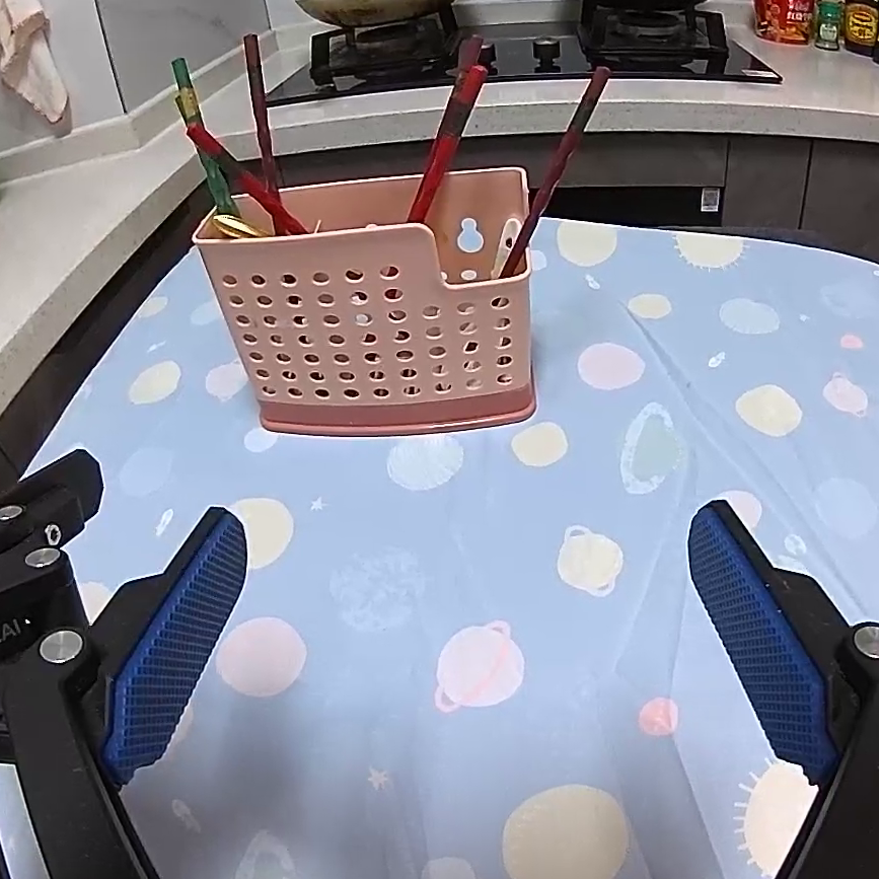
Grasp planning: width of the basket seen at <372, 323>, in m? 0.177
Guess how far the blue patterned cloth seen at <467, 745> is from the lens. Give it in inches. 9.4
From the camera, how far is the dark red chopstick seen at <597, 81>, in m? 0.320
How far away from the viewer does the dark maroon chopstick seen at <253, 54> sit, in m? 0.327
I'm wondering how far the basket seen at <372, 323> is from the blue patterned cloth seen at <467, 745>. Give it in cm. 22.4
